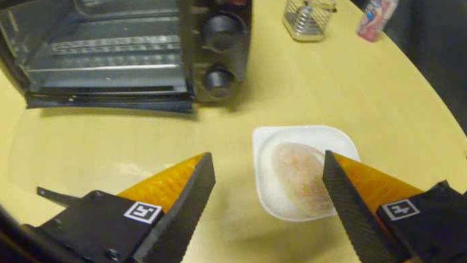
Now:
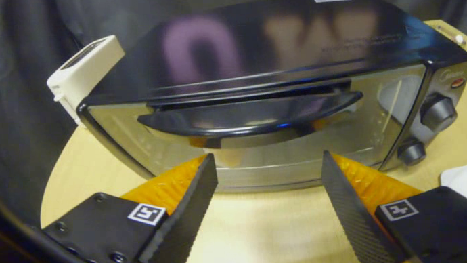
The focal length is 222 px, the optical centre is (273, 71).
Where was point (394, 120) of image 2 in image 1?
[168, 34]
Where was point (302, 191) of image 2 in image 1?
[125, 113]
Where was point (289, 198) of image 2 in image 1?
[114, 118]
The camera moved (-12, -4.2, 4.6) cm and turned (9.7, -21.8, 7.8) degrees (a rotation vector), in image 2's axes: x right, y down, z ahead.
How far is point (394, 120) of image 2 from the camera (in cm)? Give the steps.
Match in image 1: (168, 34)
Lens distortion: too large to triangulate
Depth by eye ≈ 15.7 cm
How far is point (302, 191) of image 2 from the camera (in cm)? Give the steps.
Match in image 1: (125, 113)
Lens distortion: too large to triangulate
Depth by eye ≈ 23.9 cm
